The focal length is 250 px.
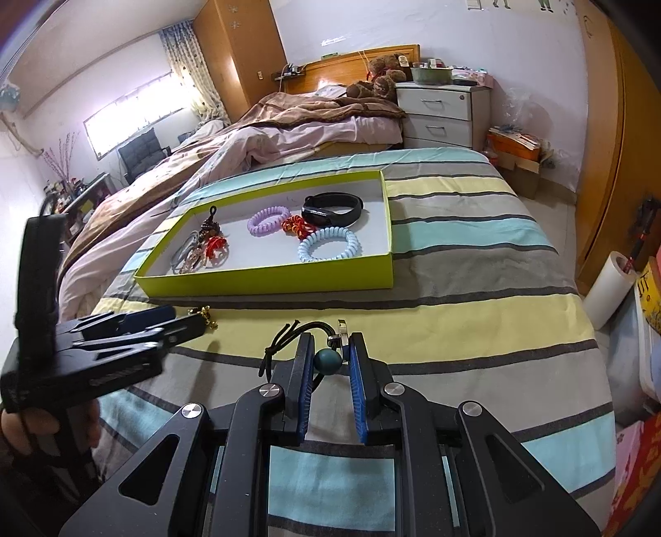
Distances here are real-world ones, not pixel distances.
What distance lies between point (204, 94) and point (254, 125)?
2.119 m

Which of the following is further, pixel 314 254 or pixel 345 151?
pixel 345 151

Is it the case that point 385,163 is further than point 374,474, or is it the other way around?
point 385,163

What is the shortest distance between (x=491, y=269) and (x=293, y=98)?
208.1cm

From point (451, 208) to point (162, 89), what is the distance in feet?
10.496

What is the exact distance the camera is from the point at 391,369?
14.5 cm

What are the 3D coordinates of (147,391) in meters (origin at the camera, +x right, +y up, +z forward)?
(-0.155, -0.098, 0.161)

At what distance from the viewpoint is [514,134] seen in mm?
926

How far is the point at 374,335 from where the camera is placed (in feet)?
0.539

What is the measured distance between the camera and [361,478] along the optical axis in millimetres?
101

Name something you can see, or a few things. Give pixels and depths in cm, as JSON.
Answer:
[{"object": "striped bedspread", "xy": [475, 297], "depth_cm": 16.2}, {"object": "teal bead", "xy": [326, 361], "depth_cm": 11.4}, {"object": "lime-green tray", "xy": [269, 283], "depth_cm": 19.8}, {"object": "white nightstand", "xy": [438, 111], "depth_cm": 92.1}]

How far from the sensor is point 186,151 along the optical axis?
1.538m

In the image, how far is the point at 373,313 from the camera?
177 millimetres

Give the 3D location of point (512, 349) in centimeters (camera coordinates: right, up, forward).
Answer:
(11.8, -4.6, 12.8)

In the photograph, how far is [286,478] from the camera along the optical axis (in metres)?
0.106

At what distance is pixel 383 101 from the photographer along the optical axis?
1062 millimetres

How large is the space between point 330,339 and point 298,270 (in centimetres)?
7.3
